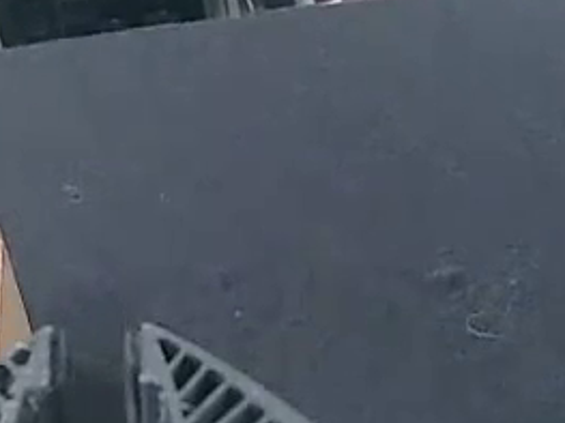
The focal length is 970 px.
Operator: Estimate how far from the lens pixel (381, 215) is.
Robot: 31.8 cm
Operator: What's the camera depth reading for pixel (132, 121)?
Robot: 36.1 cm
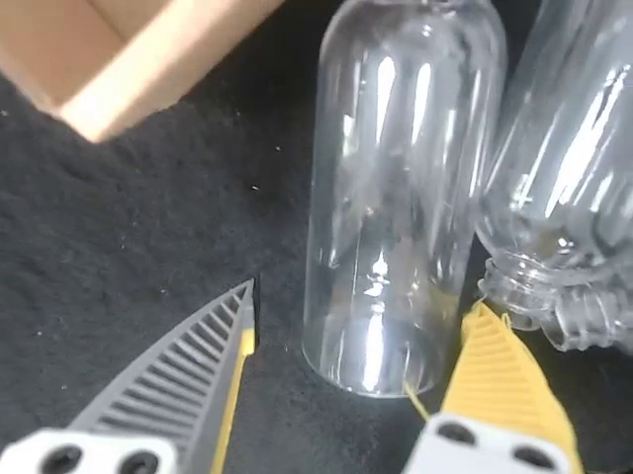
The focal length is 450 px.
Operator: Estimate how far from the lens pixel (254, 54) is.
Robot: 12.9 cm
Operator: What's the camera depth reading for pixel (624, 407)?
Robot: 16.1 cm
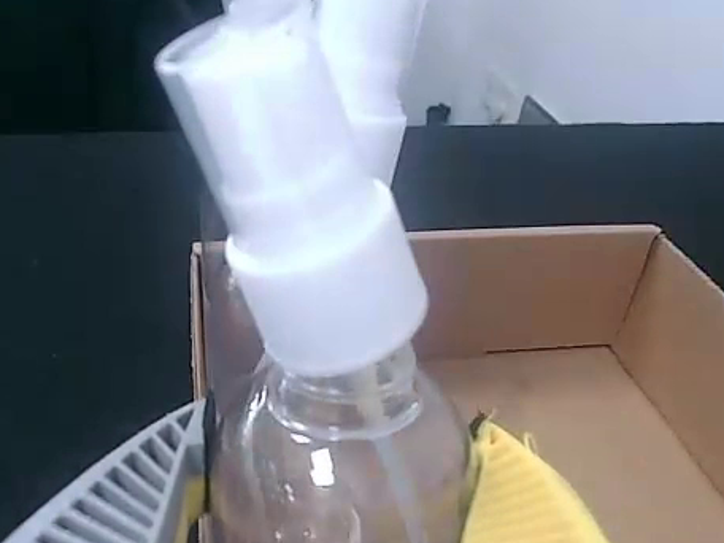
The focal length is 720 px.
Operator: Estimate how far from the lens pixel (50, 326) is.
Robot: 27.7 cm
Operator: What's the camera depth reading for the bottle at (324, 472)?
Robot: 10.6 cm
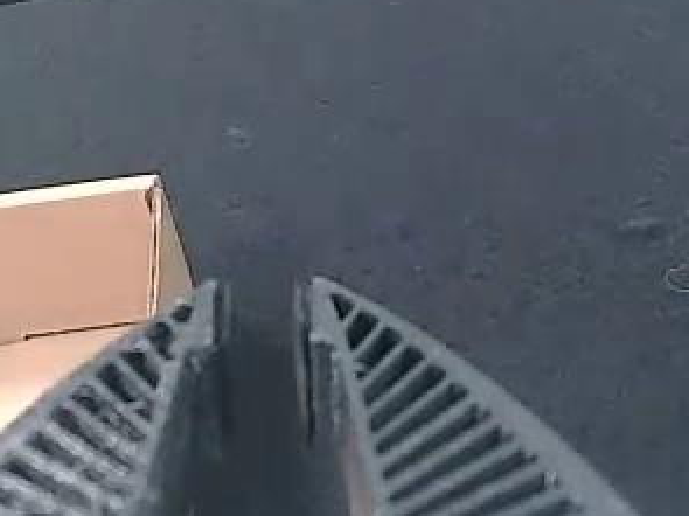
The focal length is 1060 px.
Operator: Estimate how far from the lens pixel (627, 283) is.
Robot: 28.0 cm
Operator: What's the camera depth reading for pixel (657, 412)?
Robot: 25.5 cm
